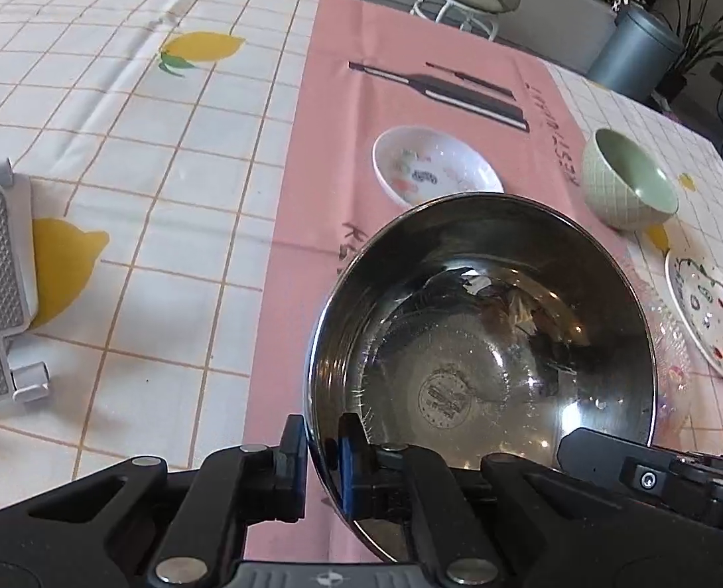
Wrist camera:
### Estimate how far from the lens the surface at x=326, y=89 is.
36.4 centimetres.

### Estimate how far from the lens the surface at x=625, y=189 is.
33.4 centimetres.

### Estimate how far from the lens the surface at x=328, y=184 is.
30.5 centimetres.

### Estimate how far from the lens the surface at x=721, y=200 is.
54.6 centimetres.

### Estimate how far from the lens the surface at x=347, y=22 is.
44.7 centimetres.

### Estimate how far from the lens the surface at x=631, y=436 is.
15.1 centimetres.

